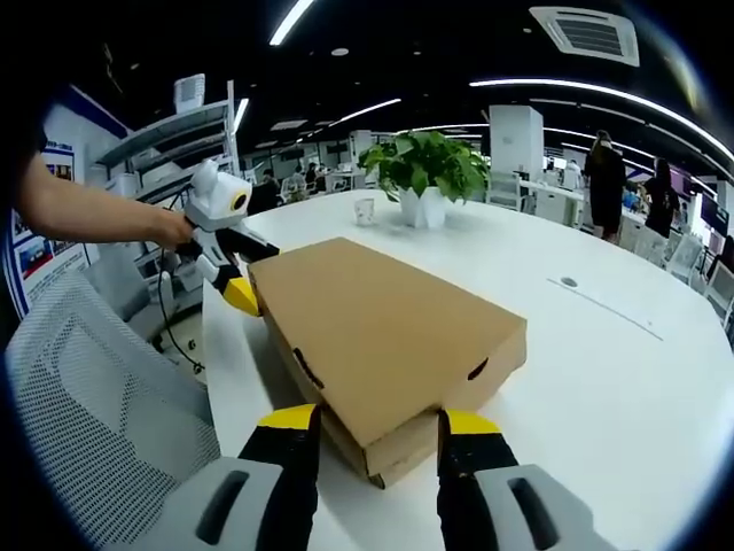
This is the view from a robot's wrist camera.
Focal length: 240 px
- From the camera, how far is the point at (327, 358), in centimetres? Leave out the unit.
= 13
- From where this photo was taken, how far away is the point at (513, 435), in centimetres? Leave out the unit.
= 17
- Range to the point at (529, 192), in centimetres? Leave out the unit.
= 266
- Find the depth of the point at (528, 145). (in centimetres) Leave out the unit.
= 365
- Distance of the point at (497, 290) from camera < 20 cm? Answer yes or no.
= no
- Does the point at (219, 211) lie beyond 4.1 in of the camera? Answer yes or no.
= yes
